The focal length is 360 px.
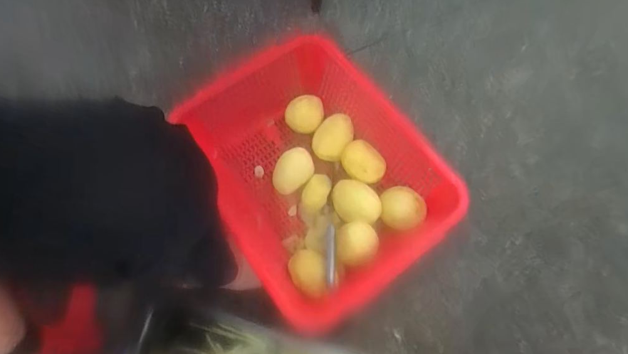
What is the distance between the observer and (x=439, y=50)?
0.702 metres

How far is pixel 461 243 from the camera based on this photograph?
610 millimetres

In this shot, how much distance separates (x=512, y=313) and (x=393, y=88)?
0.443 m

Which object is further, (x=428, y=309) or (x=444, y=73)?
(x=444, y=73)

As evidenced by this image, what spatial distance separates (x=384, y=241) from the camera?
57.4 cm

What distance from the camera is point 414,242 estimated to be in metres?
0.538

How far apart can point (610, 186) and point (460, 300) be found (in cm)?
34.4

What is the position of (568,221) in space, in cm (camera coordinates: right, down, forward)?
(44.3, 7.8, 61.9)

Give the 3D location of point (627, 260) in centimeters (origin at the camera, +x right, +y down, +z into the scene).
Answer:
(52.3, 13.9, 59.4)

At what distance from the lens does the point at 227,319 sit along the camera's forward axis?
0.563 meters

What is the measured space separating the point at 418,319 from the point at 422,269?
7.9 centimetres

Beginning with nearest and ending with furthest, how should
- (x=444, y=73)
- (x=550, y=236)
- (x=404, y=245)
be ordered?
(x=404, y=245)
(x=550, y=236)
(x=444, y=73)

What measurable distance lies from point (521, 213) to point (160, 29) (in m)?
0.780

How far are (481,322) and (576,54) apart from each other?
561 millimetres

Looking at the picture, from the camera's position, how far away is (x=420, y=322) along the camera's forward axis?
578 millimetres

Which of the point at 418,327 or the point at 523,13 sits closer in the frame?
the point at 418,327

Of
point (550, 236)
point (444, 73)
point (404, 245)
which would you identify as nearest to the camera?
point (404, 245)

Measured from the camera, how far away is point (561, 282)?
59.0cm

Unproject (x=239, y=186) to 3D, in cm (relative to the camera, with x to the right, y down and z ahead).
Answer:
(-13.6, 1.7, 65.0)

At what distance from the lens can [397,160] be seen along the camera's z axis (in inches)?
24.45

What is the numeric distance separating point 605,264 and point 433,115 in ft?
1.240

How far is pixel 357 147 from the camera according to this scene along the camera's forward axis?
0.617m

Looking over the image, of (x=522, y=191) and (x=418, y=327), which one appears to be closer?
(x=418, y=327)
